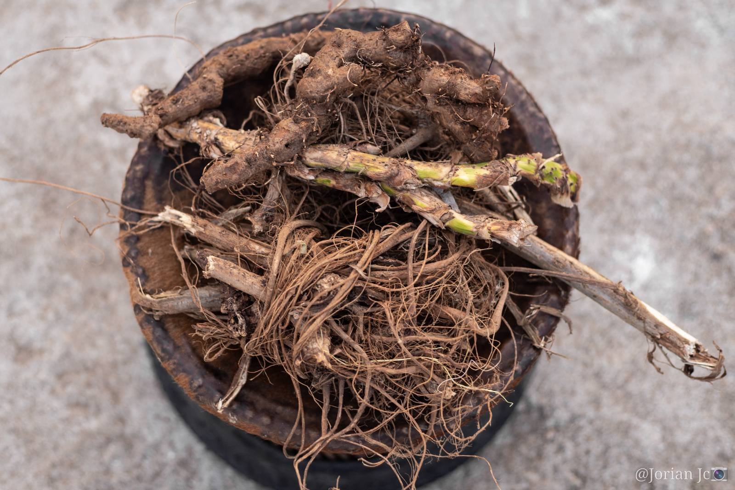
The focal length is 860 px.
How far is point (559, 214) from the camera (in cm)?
42.4
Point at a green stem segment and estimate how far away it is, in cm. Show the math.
Position in the image: (404, 167)
Endpoints: (166, 128), (578, 185)
Apparent span = sqrt((578 - 166)**2 + (185 - 128)**2) = 416 px
Physical span ~ 18.7 cm
Depth = focal length * physical span / apparent span = 860 * 18.7 / 416 = 38.7 cm
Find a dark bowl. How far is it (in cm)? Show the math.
Position in the image: (275, 388)
Endpoints: (143, 333), (547, 123)
Apparent span = sqrt((547 - 143)**2 + (333 - 123)**2) = 455 px
Physical span ~ 22.1 cm
Depth = focal length * physical span / apparent span = 860 * 22.1 / 455 = 41.8 cm
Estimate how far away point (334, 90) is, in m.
0.38
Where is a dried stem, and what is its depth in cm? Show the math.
Position in the image: (618, 302)
Endpoints: (464, 201), (724, 373)
Apparent span = sqrt((724 - 464)**2 + (373 - 201)**2) = 312 px
Physical span ~ 14.6 cm
Depth = focal length * physical span / apparent span = 860 * 14.6 / 312 = 40.2 cm
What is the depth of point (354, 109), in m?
0.41
